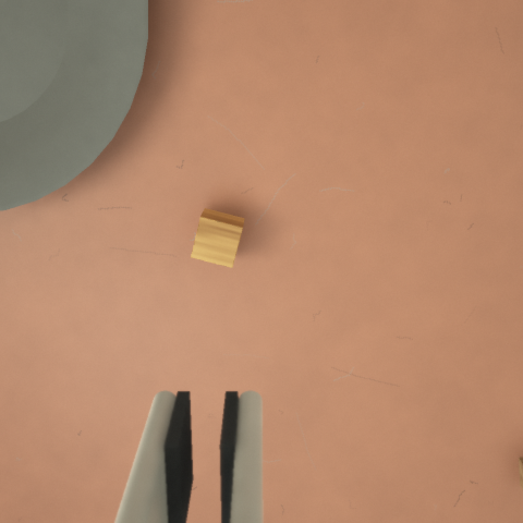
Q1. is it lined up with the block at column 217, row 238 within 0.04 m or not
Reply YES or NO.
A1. YES.

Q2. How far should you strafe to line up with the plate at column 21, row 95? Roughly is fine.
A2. Left by 0.12 m.

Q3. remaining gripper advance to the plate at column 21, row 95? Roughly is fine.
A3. 0.25 m.

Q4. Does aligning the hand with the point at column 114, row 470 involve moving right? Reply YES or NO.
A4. NO.

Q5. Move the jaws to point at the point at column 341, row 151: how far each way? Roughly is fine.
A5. Right by 0.06 m, up by 0.02 m.

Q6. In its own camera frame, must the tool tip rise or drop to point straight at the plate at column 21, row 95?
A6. Up.

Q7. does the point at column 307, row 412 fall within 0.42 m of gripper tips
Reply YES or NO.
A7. YES.

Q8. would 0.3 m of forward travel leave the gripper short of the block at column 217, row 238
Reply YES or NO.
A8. NO.

